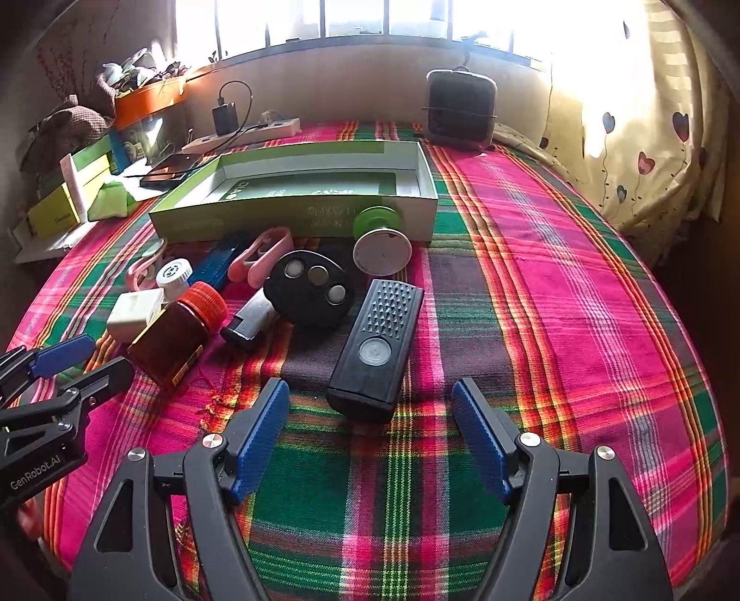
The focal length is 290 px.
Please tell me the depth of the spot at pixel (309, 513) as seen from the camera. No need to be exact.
Depth: 0.09 m.
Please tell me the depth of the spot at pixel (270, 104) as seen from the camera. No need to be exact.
Depth: 0.52 m.
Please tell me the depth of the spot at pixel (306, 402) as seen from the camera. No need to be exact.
Depth: 0.12 m.
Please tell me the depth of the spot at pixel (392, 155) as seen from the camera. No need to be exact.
Depth: 0.28 m.
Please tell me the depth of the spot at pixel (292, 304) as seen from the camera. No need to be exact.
Depth: 0.14 m.
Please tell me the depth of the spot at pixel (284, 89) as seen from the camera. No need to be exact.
Depth: 0.49 m.
